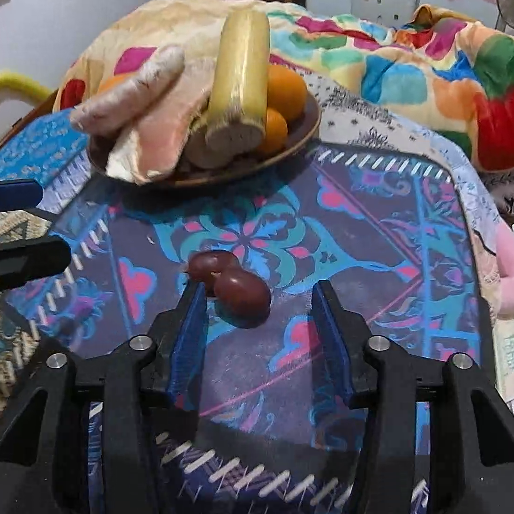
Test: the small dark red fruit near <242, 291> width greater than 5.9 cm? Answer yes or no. no
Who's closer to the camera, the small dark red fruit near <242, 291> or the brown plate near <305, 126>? the small dark red fruit
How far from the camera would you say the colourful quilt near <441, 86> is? about 38.5 cm
